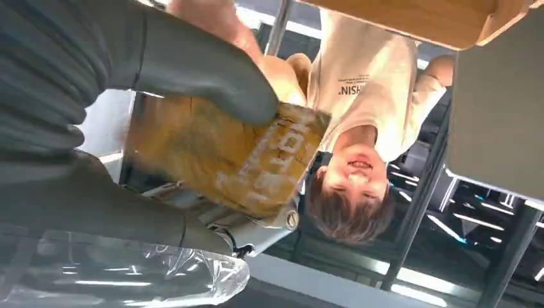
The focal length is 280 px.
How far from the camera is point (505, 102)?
0.21 metres

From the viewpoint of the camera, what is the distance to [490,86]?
213mm

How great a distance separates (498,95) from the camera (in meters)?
0.21

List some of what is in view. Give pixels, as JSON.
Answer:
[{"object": "brown printed card", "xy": [235, 161]}]

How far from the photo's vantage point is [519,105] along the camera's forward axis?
21.0cm

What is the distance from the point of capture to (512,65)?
219mm
